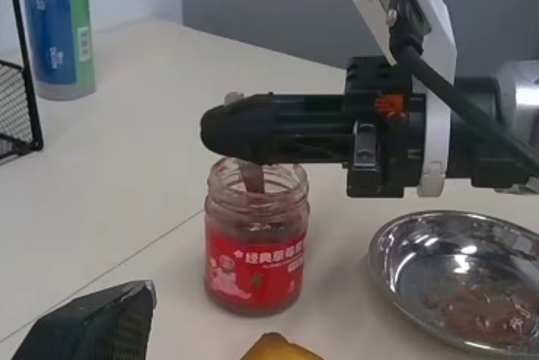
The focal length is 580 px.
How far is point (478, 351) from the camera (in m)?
0.309
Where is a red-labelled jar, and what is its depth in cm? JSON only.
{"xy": [254, 229], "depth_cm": 29.7}
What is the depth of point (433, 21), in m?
0.221
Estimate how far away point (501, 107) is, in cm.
25.1
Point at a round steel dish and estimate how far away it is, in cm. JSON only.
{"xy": [471, 276], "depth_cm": 37.9}
